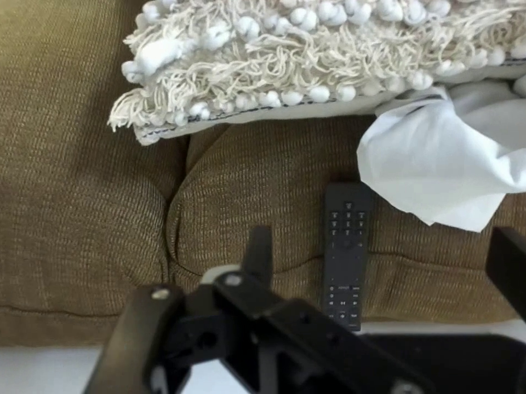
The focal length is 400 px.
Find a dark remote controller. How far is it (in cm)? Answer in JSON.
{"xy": [349, 196], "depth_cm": 38.7}
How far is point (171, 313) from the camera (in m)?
0.100
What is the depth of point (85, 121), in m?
0.432
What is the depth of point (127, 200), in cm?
42.3
